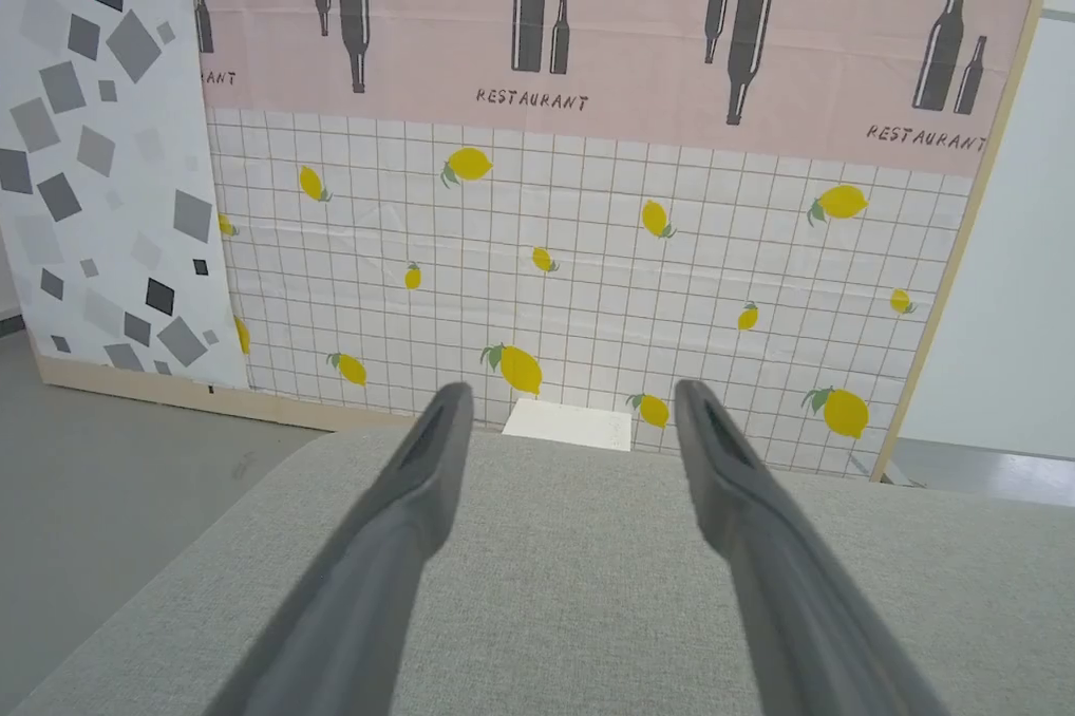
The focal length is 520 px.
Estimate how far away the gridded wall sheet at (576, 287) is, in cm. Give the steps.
Physical size ≈ 125.4 cm
Endpoints: (226, 246), (921, 328)
Size in pixels = sqrt((921 - 226)^2 + (328 - 246)^2) = 700 px
Distance from the camera = focal length * physical size / size in pixels = 520 * 125.4 / 700 = 93.2 cm
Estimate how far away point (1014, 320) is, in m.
0.99
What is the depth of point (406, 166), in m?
0.87
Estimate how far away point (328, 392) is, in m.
1.07
